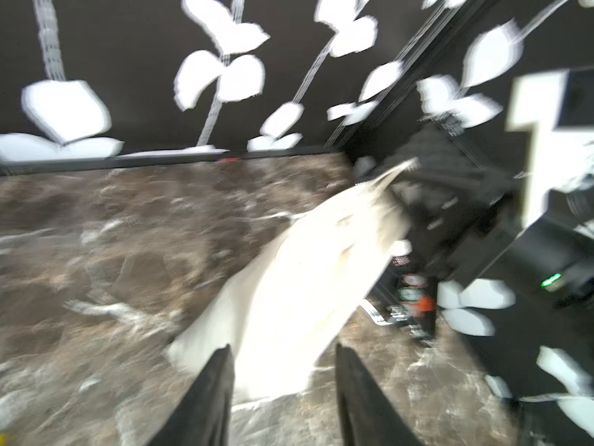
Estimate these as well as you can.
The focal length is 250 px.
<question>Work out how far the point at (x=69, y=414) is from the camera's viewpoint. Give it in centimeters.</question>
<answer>Close to 23.3 centimeters.</answer>
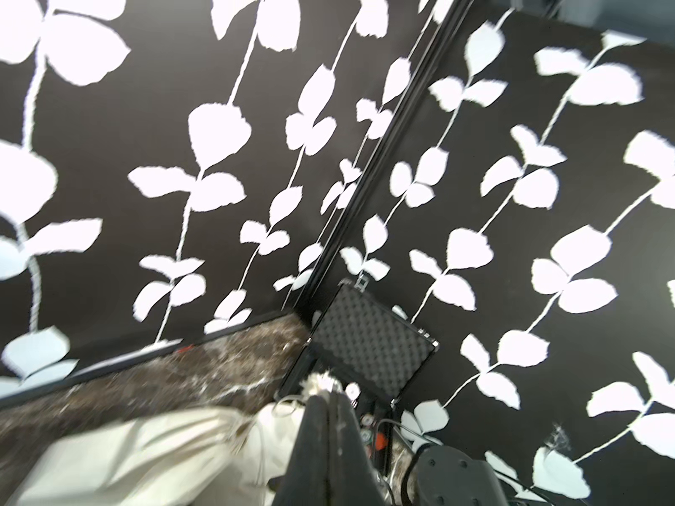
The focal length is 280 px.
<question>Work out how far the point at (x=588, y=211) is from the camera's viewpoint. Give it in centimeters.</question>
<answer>Close to 58.1 centimeters.</answer>
